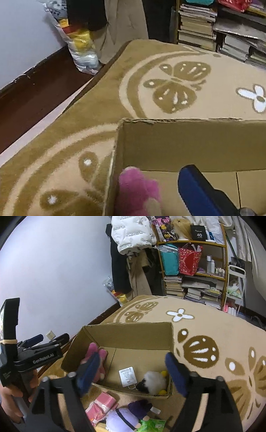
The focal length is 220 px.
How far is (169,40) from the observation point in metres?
1.198

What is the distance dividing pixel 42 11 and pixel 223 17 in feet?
3.100

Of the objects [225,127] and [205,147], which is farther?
[205,147]

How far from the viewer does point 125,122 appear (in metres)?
0.212

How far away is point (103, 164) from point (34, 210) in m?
0.121

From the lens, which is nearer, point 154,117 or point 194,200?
point 194,200

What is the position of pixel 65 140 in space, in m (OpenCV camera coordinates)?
(-0.108, 0.052, 0.341)

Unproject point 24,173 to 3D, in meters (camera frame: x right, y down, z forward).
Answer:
(-0.159, 0.101, 0.289)

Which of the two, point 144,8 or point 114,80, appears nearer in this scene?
point 114,80

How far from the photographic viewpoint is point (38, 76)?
1.129m

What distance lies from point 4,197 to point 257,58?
1225 mm

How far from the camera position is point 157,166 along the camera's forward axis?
0.277m

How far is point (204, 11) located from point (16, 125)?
3.521 feet

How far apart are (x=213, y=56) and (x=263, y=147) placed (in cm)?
34.6

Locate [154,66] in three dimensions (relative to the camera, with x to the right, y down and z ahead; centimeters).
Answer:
(5.2, -9.4, 50.5)

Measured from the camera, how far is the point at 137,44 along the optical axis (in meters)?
0.660

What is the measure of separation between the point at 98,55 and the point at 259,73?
2.804ft

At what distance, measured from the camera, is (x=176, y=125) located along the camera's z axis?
215mm

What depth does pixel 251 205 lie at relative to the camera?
25.1cm

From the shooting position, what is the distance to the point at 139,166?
0.278m

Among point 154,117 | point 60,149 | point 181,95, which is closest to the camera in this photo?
point 60,149

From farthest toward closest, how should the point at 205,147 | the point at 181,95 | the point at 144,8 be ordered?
the point at 144,8, the point at 181,95, the point at 205,147

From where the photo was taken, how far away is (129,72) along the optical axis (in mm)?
492
